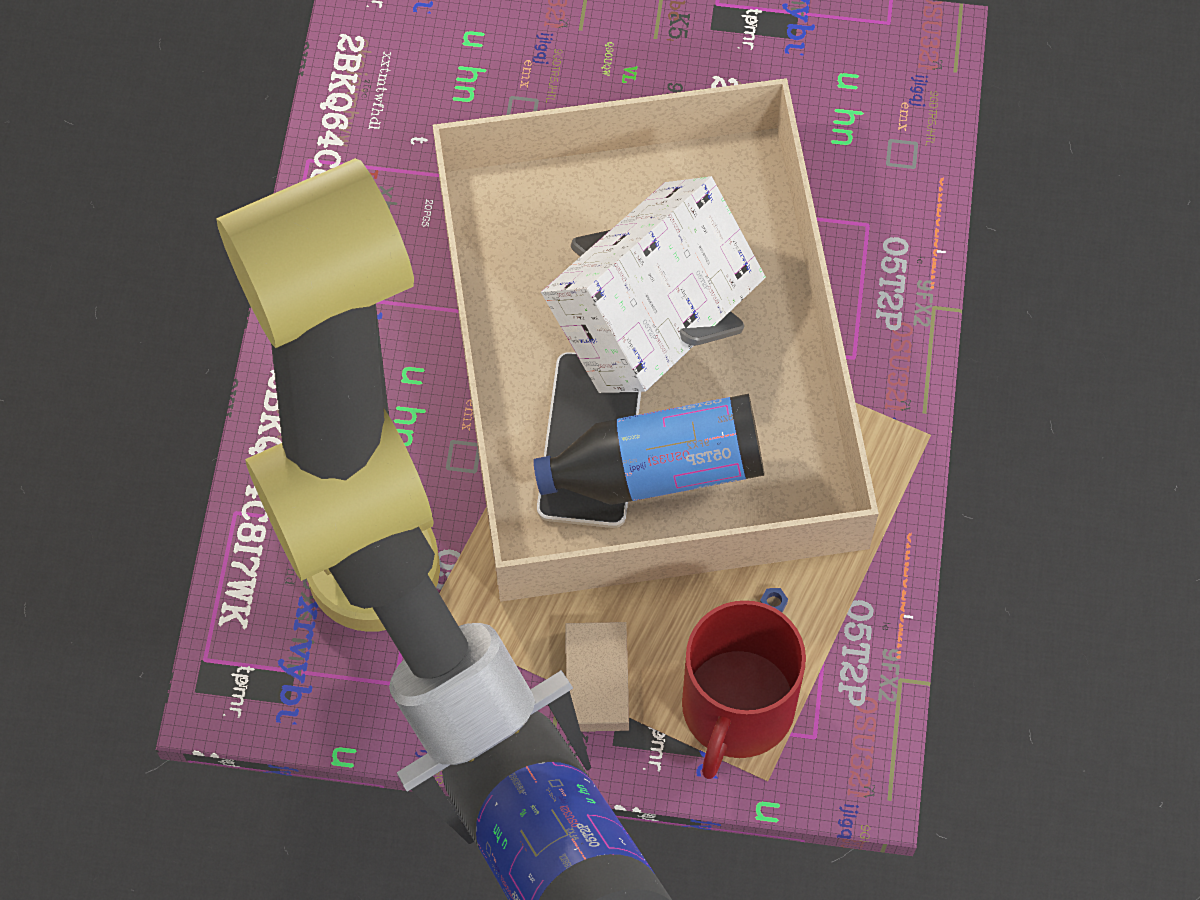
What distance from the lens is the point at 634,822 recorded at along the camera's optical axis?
101.85 inches

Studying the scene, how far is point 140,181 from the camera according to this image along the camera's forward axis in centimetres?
289.0

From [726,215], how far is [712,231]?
0.067 ft

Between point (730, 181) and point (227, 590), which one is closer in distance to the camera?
point (227, 590)

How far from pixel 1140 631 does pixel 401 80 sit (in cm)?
100.8

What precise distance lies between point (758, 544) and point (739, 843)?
0.669 m

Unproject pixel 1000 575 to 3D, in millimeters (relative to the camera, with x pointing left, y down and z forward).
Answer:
(-425, 133, 2694)

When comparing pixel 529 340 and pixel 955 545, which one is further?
pixel 955 545

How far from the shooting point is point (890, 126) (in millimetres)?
2201

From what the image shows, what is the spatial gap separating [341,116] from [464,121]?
5.71 inches

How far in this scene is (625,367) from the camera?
200.7 cm

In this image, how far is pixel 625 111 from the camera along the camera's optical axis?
6.997 feet

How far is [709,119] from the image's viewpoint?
85.25 inches

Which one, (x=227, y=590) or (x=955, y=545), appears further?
(x=955, y=545)

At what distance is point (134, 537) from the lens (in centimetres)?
271.5

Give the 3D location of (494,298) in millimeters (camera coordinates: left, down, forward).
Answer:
(89, -127, 2130)

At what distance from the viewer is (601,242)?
2049 mm
